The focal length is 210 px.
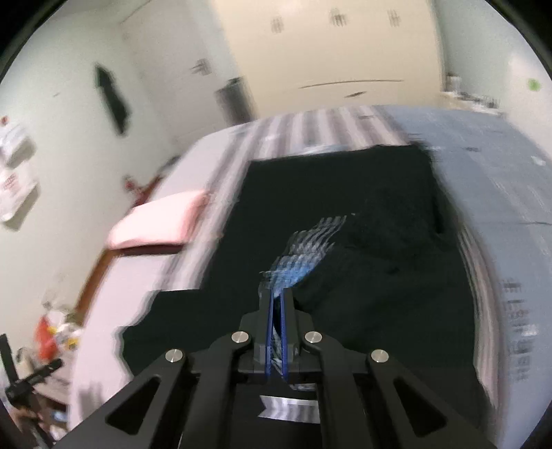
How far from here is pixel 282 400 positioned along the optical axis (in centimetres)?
20.2

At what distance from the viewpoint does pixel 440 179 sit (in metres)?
0.362

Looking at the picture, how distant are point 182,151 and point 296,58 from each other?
1661mm

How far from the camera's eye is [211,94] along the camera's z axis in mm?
1636

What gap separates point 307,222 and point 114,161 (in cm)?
197.2

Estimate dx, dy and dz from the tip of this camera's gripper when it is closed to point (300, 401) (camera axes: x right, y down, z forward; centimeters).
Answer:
(2.8, 14.9, 6.6)

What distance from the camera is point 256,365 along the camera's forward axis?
67 mm

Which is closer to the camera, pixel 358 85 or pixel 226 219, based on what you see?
pixel 226 219

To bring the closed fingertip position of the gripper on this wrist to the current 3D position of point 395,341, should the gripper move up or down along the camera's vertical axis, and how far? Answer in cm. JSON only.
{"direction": "down", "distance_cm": 8.2}

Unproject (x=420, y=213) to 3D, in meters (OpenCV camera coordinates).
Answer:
(0.259, -0.047, 0.318)

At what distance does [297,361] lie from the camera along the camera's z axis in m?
0.068

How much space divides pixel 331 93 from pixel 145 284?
153.8 centimetres

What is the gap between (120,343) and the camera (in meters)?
0.320

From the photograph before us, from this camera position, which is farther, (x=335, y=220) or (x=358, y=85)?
(x=358, y=85)

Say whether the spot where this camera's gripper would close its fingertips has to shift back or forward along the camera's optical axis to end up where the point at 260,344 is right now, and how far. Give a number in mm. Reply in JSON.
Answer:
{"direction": "back", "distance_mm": 54}

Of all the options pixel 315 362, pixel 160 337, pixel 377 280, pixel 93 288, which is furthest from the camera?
pixel 93 288

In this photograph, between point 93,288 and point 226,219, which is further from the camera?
point 93,288

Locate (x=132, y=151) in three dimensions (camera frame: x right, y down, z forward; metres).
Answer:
(-1.393, -0.863, 1.637)

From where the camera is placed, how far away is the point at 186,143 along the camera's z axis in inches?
82.67

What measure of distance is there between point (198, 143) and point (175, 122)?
1370 mm

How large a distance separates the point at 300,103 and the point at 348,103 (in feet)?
1.138

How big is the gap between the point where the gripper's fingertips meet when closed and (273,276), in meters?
0.210

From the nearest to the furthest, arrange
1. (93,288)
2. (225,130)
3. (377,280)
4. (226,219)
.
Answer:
(377,280), (226,219), (225,130), (93,288)

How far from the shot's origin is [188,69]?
140.9cm

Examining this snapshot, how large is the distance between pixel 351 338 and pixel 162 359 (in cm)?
21.7

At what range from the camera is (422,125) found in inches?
21.87

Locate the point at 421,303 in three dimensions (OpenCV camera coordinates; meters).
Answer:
(0.187, 0.081, 0.220)
